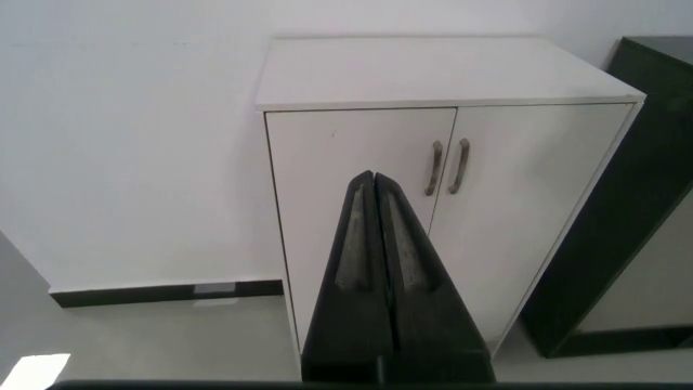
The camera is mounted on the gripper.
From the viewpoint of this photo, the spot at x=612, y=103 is 0.43 m away.
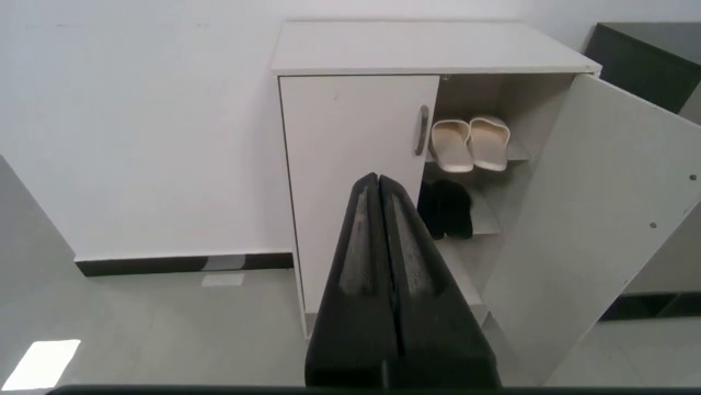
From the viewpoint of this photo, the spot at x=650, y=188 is 0.47 m away.
